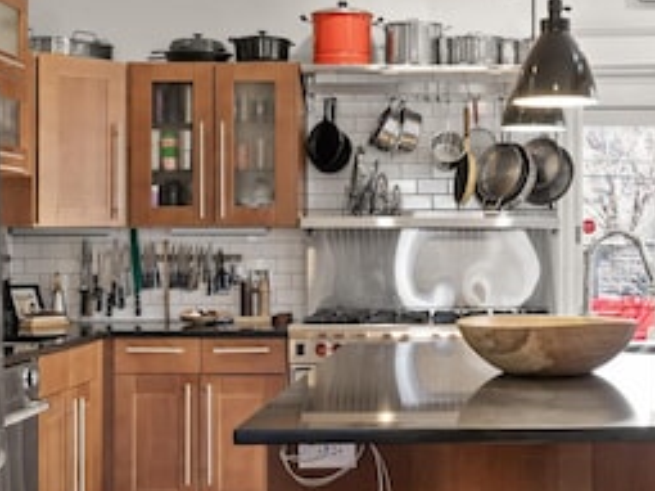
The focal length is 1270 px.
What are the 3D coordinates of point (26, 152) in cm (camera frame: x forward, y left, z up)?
(545, 123, 38)

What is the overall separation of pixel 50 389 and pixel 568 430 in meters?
3.20

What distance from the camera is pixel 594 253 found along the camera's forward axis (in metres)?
6.60

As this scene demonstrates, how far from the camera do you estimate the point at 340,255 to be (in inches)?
241

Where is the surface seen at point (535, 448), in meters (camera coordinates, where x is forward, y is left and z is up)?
(2.67, -0.44, -0.43)

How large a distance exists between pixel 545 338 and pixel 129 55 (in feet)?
12.4

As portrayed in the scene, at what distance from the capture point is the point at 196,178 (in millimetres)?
5837

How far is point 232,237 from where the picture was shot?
20.4 feet

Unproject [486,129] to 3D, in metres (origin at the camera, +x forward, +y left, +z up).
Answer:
(6.02, -0.76, 0.55)

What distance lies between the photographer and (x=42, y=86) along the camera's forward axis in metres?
5.57

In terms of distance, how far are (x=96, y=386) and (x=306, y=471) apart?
3079mm

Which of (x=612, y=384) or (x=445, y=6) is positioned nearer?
(x=612, y=384)

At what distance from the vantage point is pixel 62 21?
624 cm

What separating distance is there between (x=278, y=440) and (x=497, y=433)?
0.38 meters

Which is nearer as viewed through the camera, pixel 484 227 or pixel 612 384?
pixel 612 384

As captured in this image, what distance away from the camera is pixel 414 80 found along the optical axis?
602 cm

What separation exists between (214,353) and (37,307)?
2.87 ft

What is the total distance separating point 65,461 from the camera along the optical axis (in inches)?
206

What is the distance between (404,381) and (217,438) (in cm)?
277

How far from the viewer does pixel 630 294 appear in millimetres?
6596

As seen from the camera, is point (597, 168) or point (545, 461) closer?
point (545, 461)
